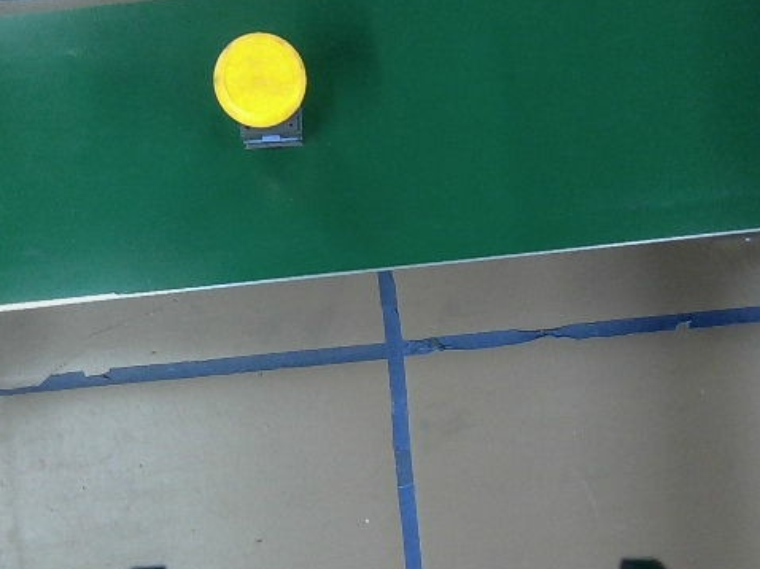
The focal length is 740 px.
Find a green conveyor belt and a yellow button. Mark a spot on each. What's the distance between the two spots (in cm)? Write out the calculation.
Green conveyor belt: pixel (628, 97), depth ~ 38.0 cm
Yellow button: pixel (258, 70), depth ~ 33.2 cm
Difference across the image ~ 18.5 cm
Depth difference = 38.0 - 33.2 = 4.8 cm
Distance = sqrt(difference across the image**2 + depth difference**2) = sqrt(18.5**2 + 4.8**2) = 19.1 cm
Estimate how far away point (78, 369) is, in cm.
45.2
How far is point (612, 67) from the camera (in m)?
0.38
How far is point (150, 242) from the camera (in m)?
0.38
